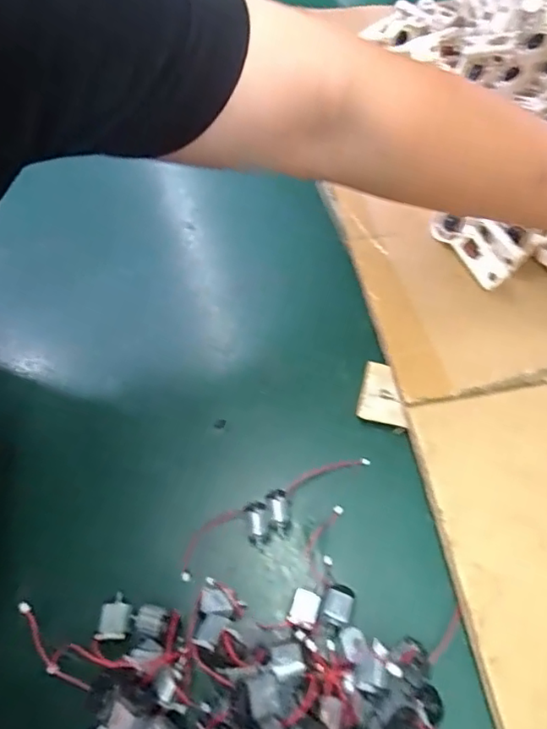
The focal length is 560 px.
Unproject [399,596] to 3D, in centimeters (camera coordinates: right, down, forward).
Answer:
(8.2, 14.8, 36.7)

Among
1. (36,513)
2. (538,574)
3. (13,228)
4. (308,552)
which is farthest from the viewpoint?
(13,228)

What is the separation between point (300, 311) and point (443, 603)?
0.25 metres

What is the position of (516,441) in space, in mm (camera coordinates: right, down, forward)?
(172, 54, 387)

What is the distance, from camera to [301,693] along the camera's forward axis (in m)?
0.31

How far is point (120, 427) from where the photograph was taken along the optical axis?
18.17 inches

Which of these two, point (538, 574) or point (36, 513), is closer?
point (538, 574)

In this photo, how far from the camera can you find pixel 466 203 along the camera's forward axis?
0.34 metres

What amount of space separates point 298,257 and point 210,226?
0.312 ft

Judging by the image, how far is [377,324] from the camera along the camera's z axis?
0.45 metres

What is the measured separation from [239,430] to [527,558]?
0.718ft

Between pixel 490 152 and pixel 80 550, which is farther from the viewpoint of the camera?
pixel 80 550

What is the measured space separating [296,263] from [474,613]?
302mm

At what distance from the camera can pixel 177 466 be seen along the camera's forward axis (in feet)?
1.44

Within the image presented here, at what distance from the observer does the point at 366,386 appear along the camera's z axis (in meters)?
0.43

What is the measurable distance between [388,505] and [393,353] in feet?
0.37

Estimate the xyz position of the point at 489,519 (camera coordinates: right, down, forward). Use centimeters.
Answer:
(14.0, 10.0, 36.2)

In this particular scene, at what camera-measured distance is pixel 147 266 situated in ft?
1.75

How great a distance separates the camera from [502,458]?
1.251 feet

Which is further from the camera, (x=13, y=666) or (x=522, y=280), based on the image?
(x=522, y=280)

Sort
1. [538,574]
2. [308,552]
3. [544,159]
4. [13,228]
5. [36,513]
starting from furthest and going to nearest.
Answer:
[13,228]
[36,513]
[308,552]
[538,574]
[544,159]

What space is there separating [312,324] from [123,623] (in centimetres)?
25.2

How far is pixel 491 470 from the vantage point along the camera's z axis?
1.237 ft
